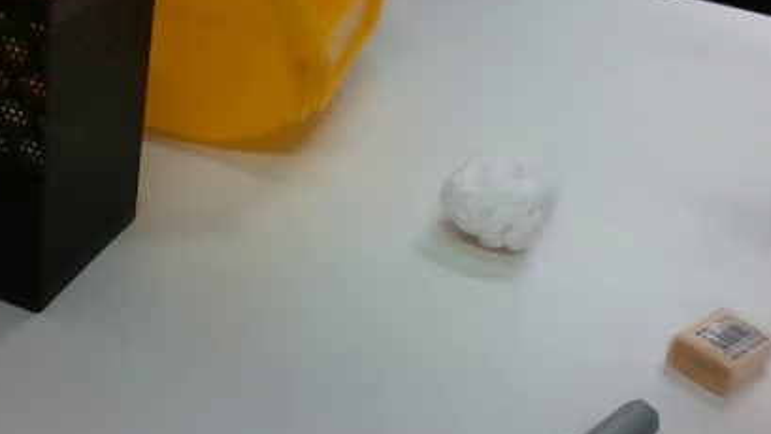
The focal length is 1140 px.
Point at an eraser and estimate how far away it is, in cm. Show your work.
Location: (724, 350)
Edges: (686, 329), (758, 373)
Apparent span = √((758 - 686)² + (373 - 329)²) = 84 px
Actual span ≈ 2.7 cm
Depth = focal length · actual span / apparent span = 1140 · 2.7 / 84 = 36.6 cm
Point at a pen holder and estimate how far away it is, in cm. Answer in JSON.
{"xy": [0, 8], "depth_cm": 31.9}
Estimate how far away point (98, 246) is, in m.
0.400
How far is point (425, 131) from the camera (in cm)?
51.6
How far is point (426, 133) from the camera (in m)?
0.515
